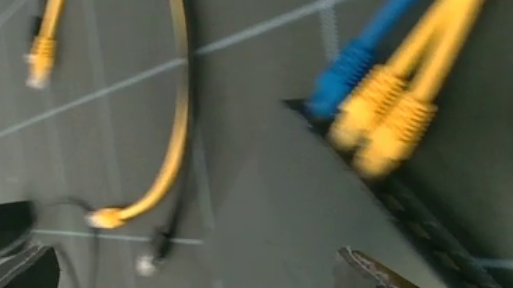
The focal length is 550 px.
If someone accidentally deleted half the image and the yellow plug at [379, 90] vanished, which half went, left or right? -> right
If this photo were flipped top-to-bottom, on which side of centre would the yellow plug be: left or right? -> right
